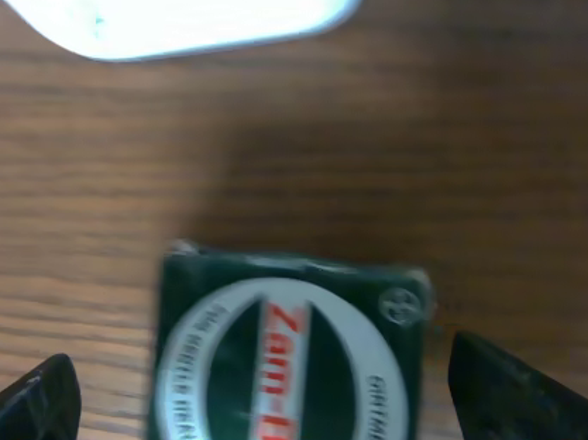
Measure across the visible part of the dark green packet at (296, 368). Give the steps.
Real size ≈ 5.1 cm
Edges: (155, 356), (419, 379)
Size in the image = sqrt((419 - 155)^2 + (379 - 356)^2) = 265 px
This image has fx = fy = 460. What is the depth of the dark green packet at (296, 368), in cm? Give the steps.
Depth = focal length * real size / size in the image = 460 * 5.1 / 265 = 8.9 cm
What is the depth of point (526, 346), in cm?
11.6
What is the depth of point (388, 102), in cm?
12.8
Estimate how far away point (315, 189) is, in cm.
13.0
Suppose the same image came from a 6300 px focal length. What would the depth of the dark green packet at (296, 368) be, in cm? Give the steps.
Depth = focal length * real size / size in the image = 6300 * 5.1 / 265 = 121.2 cm
